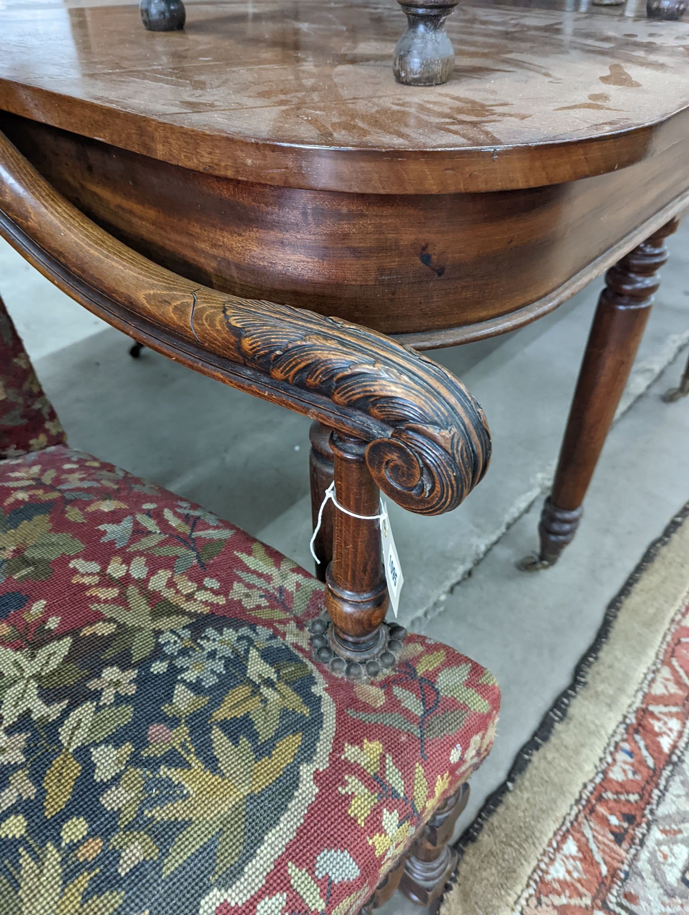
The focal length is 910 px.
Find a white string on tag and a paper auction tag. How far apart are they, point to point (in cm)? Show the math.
White string on tag: at (341, 509), depth: about 65.2 cm
Paper auction tag: at (391, 561), depth: about 71.7 cm
Difference across the image: about 5.9 cm
Depth difference = 71.7 - 65.2 = 6.5 cm
Total distance = sqrt(difference across the image^2 + depth difference^2) = sqrt(5.9^2 + 6.5^2) = 8.8 cm
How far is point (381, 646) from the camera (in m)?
0.722
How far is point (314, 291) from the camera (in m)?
0.684
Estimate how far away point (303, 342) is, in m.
0.592
